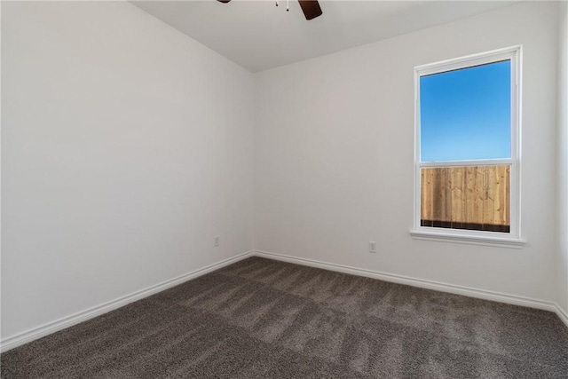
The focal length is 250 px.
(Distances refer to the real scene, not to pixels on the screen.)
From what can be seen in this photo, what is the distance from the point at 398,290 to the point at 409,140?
160 centimetres

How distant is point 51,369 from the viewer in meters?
1.47

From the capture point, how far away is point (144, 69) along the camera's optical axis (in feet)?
7.85

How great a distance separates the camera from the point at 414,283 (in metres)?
2.68

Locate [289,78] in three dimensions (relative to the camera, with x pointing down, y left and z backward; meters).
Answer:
(-1.55, -0.08, -3.44)

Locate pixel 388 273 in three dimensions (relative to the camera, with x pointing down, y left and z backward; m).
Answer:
(0.97, -1.20, -2.82)

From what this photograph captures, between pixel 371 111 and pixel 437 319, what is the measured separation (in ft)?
7.13

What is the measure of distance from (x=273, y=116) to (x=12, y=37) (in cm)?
257

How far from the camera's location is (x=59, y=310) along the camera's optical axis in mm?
1870

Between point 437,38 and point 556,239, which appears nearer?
point 556,239

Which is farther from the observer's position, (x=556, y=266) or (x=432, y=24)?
(x=432, y=24)

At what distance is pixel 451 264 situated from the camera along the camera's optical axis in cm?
252

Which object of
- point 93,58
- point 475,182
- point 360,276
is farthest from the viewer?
point 360,276

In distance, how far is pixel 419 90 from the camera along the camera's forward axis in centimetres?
271

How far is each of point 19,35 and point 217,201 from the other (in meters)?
2.17

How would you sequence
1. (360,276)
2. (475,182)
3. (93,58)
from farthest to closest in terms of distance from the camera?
(360,276) → (475,182) → (93,58)

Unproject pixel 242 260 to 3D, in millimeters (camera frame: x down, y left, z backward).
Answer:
(1030, 599, -3566)

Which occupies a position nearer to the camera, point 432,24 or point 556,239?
point 556,239

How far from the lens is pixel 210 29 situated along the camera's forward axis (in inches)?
105

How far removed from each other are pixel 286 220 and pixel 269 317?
1.62 m

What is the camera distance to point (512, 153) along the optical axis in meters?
2.31

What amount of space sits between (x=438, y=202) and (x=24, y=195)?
360 cm

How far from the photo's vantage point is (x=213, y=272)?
3.10m
